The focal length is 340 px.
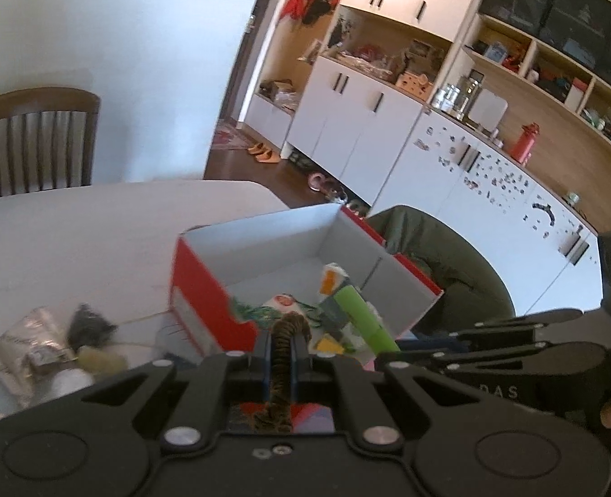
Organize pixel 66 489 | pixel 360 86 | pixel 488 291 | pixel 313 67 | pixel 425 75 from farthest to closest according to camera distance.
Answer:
pixel 313 67 > pixel 360 86 > pixel 425 75 > pixel 488 291 > pixel 66 489

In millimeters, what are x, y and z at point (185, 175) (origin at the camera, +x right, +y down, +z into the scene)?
(-531, -333, 1419)

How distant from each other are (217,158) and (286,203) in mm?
683

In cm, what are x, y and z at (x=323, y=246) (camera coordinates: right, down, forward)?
(2.9, -0.3, 56.5)

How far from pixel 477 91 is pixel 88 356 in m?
2.362

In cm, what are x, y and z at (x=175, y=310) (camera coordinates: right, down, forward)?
(-15.2, 7.2, 37.1)

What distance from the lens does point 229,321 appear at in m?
0.294

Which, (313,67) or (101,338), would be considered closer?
(101,338)

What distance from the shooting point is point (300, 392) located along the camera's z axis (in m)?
0.100

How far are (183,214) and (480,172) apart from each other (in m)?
1.715

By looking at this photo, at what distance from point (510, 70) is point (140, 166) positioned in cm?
201.1

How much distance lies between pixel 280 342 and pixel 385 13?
2.434 m

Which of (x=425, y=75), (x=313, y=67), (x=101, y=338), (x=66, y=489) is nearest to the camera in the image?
(x=66, y=489)

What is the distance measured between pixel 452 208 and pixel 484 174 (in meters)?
0.292

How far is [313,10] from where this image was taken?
2.505 meters

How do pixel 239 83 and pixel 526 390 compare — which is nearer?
pixel 526 390

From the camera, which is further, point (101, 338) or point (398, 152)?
point (398, 152)

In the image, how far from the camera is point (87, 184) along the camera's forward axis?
0.960m

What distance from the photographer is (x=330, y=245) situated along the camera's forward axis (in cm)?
55.4

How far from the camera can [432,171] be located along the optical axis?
1906 millimetres

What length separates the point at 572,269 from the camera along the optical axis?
139.0 centimetres

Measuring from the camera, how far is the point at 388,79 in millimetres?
2169

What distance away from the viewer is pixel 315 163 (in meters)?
2.637
